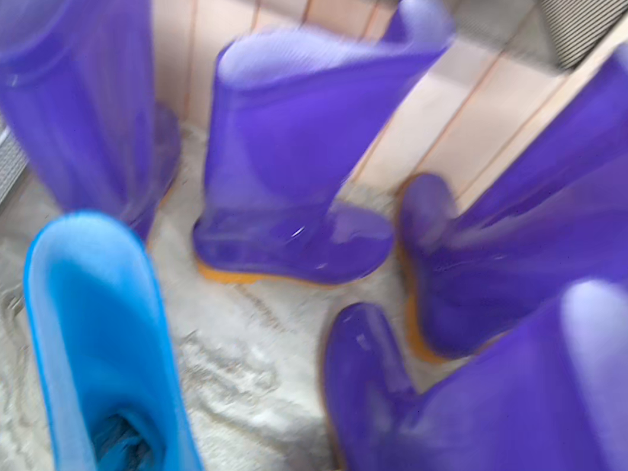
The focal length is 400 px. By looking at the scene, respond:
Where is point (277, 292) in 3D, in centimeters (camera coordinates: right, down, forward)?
(-4.4, 6.1, 44.1)

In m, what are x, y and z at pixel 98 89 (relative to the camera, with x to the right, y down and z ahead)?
(-0.119, -0.075, 0.209)

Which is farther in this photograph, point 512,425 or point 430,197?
point 430,197

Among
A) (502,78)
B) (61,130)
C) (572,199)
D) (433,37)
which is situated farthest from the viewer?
(502,78)

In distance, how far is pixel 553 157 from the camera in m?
0.35

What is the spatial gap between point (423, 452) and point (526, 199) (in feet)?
0.70

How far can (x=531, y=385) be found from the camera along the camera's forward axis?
18.6 cm

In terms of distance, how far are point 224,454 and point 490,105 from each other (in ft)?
1.48

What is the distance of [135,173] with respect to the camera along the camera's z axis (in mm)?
297

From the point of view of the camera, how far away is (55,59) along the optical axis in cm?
17.2

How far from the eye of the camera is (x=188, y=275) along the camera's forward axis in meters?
0.41

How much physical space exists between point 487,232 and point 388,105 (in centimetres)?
17.3

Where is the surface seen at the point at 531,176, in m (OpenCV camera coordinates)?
(0.170, -0.041, 0.367)

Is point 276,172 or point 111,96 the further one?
point 276,172

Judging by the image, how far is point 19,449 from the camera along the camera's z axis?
0.28 metres

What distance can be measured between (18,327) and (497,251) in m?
0.44

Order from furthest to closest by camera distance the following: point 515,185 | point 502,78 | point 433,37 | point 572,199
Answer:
point 502,78 > point 515,185 > point 572,199 > point 433,37

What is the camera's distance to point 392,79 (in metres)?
0.26

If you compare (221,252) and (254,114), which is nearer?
(254,114)

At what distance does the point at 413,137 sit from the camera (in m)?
0.54

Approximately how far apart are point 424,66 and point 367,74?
4.3 cm

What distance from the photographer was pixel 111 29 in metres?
0.21

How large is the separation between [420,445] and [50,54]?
296mm
